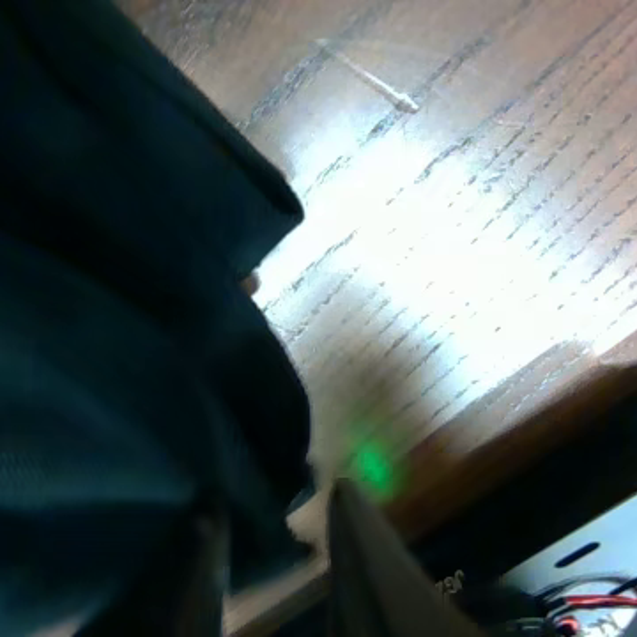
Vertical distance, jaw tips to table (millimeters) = 59
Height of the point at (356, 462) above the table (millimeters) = 0
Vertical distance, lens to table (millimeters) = 113
